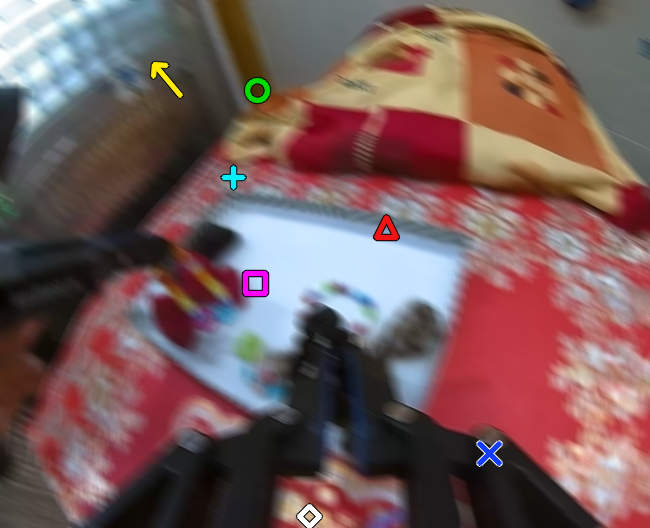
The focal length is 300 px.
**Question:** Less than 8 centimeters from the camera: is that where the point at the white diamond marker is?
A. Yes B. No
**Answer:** B.

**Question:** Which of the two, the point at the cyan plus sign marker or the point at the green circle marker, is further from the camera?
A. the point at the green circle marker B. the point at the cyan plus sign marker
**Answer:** A.

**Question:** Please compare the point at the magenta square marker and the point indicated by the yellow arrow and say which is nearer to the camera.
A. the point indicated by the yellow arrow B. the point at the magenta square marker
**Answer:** B.

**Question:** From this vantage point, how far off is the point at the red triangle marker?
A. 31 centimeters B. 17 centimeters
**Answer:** A.

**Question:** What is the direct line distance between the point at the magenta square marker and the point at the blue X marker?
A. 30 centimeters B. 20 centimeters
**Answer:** A.

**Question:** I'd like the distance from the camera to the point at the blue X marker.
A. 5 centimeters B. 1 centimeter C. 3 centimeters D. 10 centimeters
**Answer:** A.

